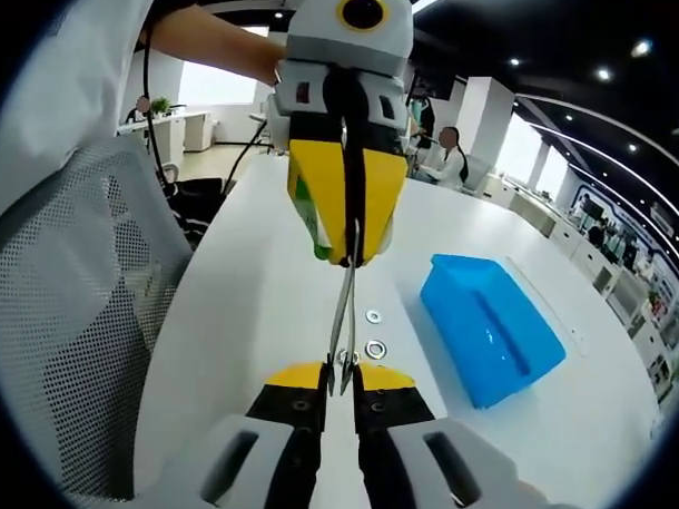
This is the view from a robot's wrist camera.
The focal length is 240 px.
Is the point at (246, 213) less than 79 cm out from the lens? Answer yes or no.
Yes
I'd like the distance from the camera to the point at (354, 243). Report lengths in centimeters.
About 8 cm
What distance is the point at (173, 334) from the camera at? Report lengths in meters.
About 0.15 m
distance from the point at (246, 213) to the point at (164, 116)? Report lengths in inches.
About 146 in
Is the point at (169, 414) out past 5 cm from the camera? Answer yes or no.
Yes
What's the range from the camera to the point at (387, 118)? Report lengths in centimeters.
About 11 cm
